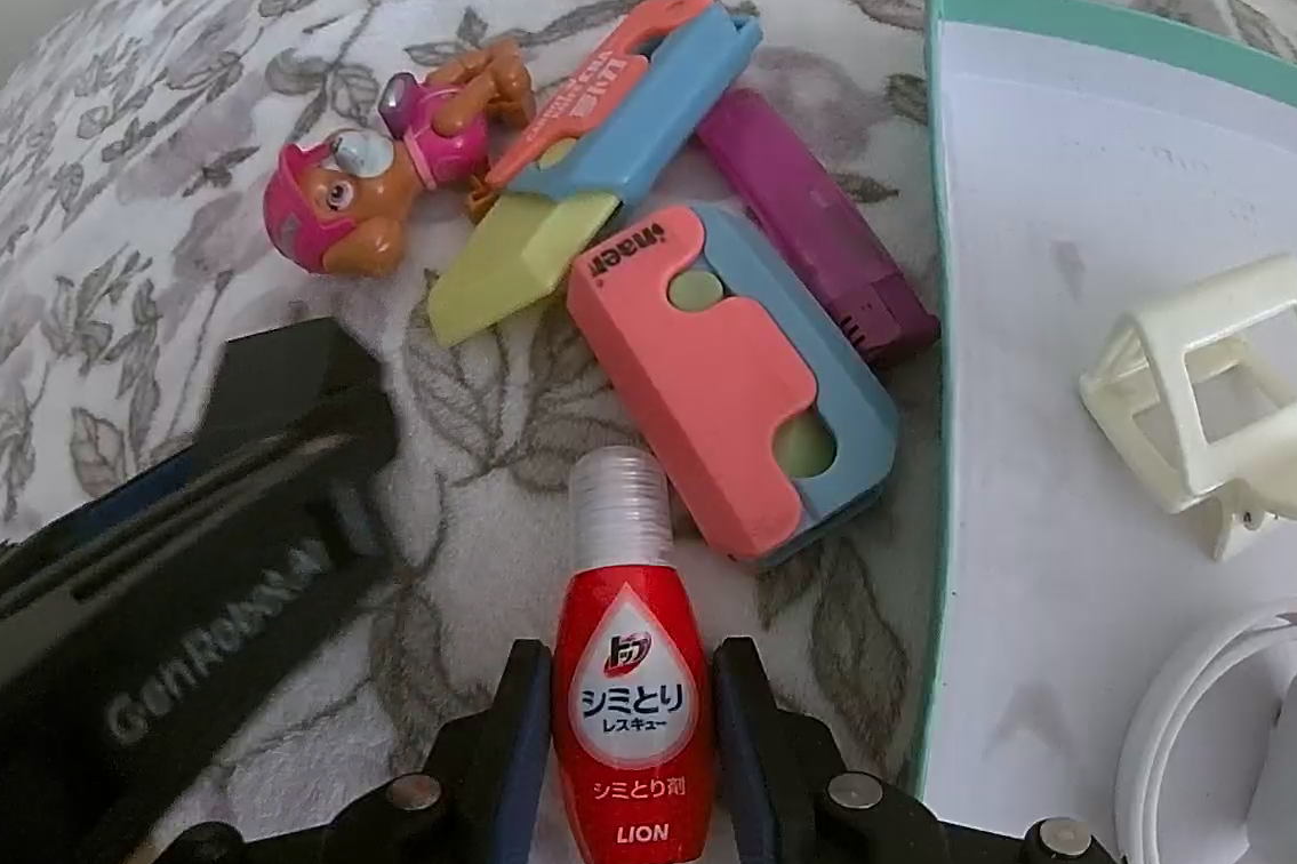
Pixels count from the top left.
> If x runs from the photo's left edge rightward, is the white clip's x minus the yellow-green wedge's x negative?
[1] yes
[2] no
2
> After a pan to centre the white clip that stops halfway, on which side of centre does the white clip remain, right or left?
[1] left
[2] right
2
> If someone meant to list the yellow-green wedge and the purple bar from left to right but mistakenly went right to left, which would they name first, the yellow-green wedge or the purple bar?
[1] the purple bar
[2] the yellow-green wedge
1
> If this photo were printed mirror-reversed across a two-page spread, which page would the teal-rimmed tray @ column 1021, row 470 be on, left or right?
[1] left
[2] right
1
